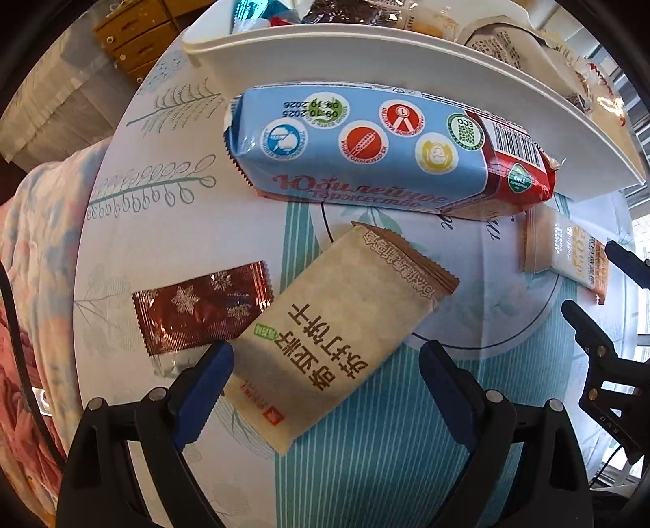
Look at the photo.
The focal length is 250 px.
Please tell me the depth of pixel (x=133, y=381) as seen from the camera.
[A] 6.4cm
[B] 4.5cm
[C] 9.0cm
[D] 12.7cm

[D] 12.7cm

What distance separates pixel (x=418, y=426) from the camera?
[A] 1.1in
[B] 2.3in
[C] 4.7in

[C] 4.7in

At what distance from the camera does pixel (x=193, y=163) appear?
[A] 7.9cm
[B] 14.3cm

[B] 14.3cm

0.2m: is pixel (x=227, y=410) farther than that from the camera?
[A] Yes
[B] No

[B] No

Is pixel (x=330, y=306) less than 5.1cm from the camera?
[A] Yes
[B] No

[B] No

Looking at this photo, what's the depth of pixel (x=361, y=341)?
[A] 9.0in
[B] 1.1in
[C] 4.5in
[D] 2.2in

[C] 4.5in

